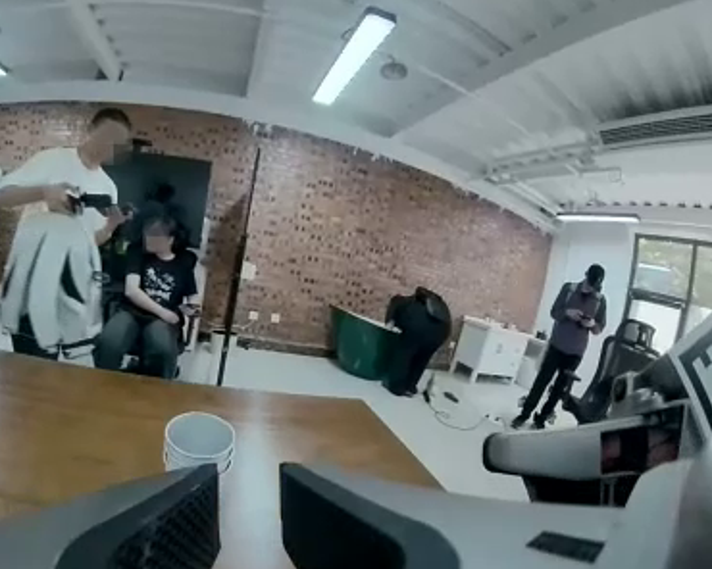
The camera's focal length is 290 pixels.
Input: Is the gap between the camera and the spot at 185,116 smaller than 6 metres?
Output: yes
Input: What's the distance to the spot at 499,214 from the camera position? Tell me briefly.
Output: Estimated at 4.66 metres.
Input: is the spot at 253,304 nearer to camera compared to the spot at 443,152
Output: yes
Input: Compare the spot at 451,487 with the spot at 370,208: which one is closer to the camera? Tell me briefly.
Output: The closer one is the spot at 451,487.
